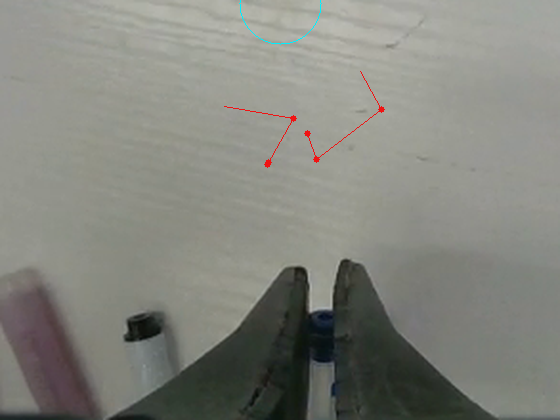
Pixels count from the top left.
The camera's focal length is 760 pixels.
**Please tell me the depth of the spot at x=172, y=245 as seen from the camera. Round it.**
roughly 19 cm

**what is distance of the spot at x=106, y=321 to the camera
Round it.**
roughly 20 cm

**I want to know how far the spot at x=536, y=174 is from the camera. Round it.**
roughly 17 cm

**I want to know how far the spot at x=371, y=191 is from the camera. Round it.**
roughly 18 cm

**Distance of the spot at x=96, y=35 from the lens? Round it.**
roughly 19 cm

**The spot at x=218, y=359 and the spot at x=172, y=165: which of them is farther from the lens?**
the spot at x=172, y=165

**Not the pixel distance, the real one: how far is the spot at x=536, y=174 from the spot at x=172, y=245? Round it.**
roughly 9 cm

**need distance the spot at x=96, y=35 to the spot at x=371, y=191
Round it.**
roughly 8 cm

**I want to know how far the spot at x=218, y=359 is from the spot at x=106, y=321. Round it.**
roughly 11 cm

